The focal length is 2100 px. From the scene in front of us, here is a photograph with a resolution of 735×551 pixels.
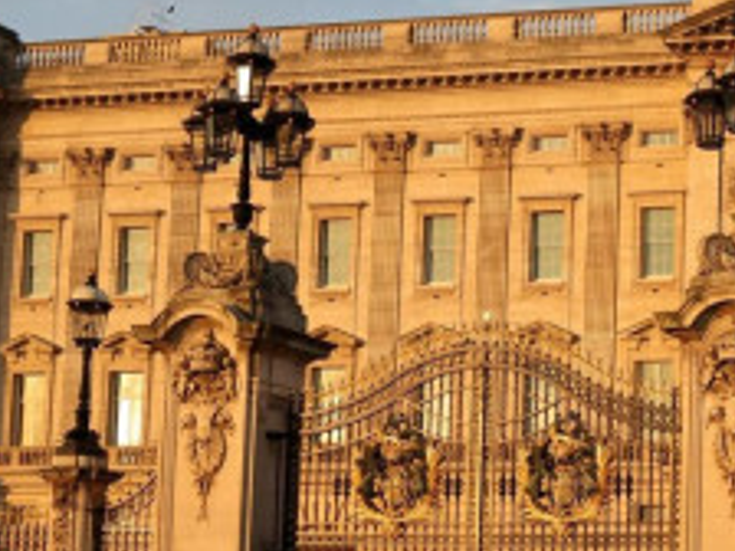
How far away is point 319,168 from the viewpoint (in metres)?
62.2

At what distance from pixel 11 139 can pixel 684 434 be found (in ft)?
151

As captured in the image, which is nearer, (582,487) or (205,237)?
(582,487)

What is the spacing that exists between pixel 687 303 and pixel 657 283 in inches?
1379

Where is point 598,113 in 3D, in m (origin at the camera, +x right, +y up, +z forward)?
(6.51, 4.60, 59.12)

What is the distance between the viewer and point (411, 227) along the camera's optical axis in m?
60.8

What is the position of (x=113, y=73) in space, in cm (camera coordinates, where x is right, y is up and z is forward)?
(-754, 603, 6454)

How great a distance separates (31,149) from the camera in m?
65.8

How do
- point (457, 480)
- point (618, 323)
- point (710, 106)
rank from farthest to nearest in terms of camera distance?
point (618, 323) → point (457, 480) → point (710, 106)

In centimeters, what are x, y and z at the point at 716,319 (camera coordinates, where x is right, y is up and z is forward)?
(379, -48, 2260)

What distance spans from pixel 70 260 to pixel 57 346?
2.62m

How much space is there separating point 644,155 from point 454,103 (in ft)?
19.4

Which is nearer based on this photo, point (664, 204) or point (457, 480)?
point (457, 480)

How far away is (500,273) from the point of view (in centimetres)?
5937

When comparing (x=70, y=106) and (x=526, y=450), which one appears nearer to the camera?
(x=526, y=450)

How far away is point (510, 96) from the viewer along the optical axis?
60237 mm

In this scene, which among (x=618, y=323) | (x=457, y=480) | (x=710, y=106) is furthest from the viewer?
(x=618, y=323)

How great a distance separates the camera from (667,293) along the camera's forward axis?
57151 millimetres

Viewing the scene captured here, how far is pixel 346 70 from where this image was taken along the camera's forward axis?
61420mm

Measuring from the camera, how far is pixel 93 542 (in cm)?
2789

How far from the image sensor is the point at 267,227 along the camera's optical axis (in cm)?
6281

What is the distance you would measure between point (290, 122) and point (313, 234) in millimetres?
35158

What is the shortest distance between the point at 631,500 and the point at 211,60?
39.6 m
